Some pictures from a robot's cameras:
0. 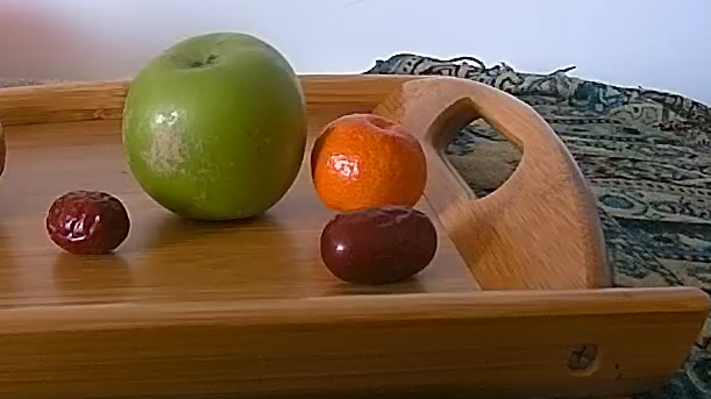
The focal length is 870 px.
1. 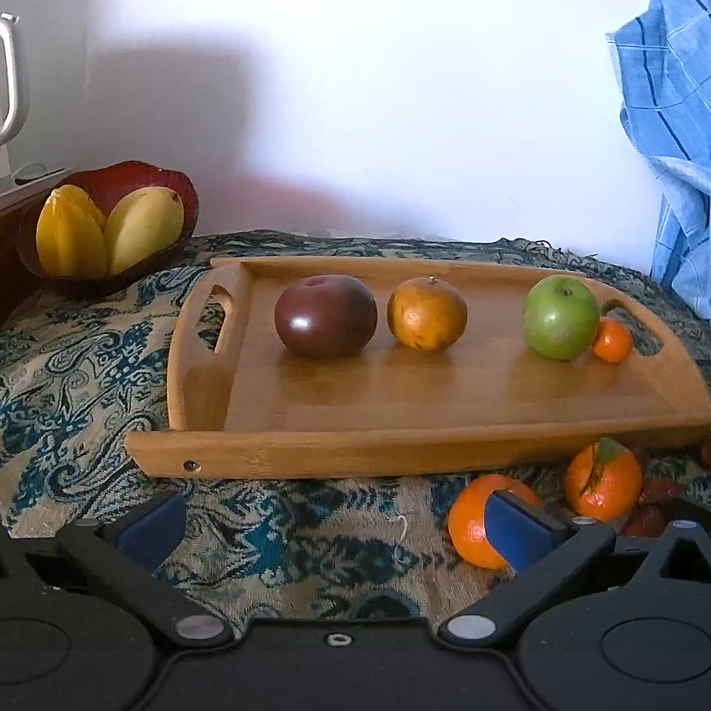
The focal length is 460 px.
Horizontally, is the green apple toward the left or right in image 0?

Left.

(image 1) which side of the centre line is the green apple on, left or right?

Right.

